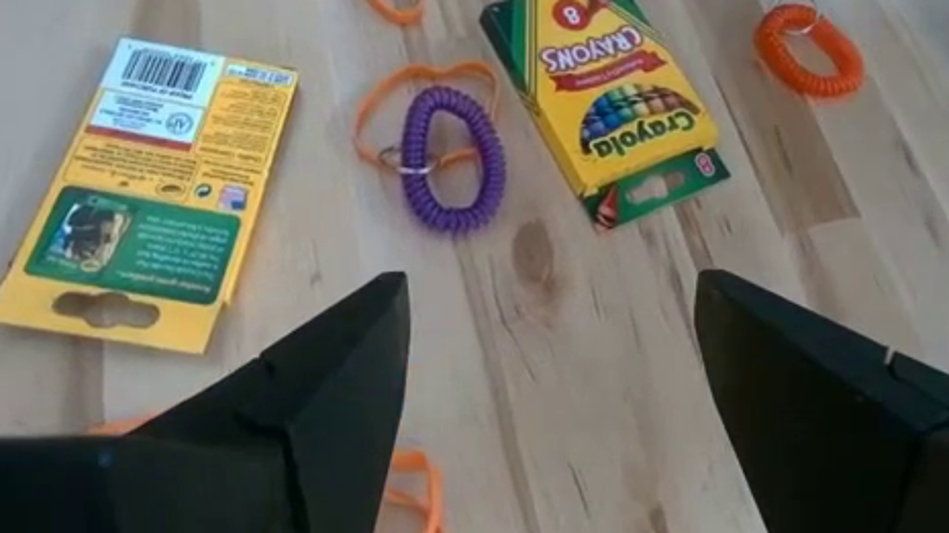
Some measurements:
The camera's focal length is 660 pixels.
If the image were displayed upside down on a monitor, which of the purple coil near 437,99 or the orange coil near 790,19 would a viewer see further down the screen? the orange coil
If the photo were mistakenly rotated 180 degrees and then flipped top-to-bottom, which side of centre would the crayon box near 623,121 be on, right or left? left
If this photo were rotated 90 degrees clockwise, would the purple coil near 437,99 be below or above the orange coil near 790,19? above
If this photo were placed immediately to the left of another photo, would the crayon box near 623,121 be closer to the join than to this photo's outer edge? yes
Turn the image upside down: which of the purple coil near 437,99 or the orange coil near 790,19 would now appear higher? the purple coil
